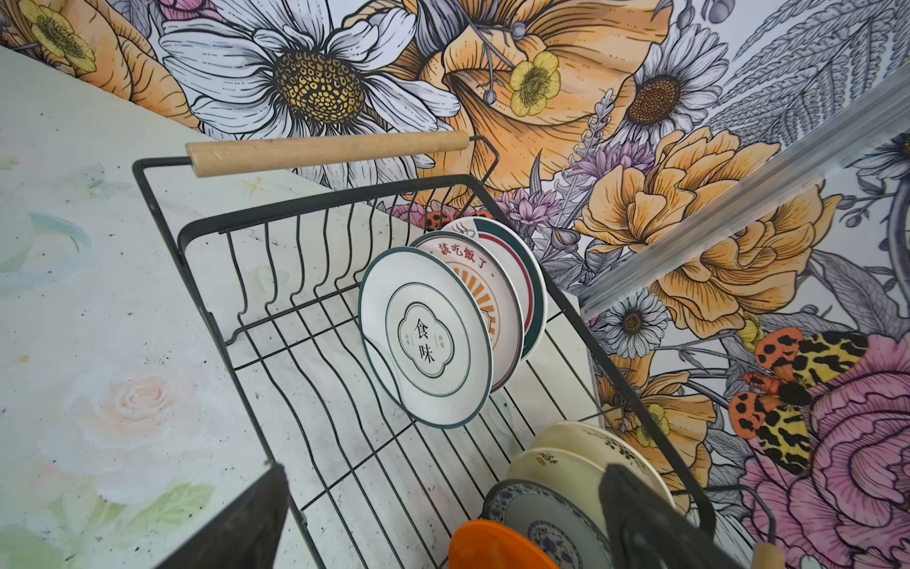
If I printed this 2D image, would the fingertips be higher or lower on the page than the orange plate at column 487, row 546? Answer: higher
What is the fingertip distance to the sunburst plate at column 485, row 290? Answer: approx. 254 mm
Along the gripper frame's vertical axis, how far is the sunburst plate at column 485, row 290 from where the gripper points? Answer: down by 55 mm
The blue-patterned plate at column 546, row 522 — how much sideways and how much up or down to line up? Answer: right by 97 mm, then down by 221 mm
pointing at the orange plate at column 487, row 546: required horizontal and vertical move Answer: right by 38 mm, then down by 211 mm
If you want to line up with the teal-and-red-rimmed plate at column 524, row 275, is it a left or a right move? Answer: right
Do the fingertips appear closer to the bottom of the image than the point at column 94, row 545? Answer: no
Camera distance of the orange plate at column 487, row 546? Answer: approx. 273 mm
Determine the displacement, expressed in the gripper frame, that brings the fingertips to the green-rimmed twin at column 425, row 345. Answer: left by 18 mm, then down by 102 mm, then forward by 218 mm
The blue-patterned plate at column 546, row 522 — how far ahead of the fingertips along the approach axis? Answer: approx. 118 mm
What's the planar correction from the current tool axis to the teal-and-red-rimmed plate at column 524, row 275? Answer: right by 91 mm, then down by 48 mm
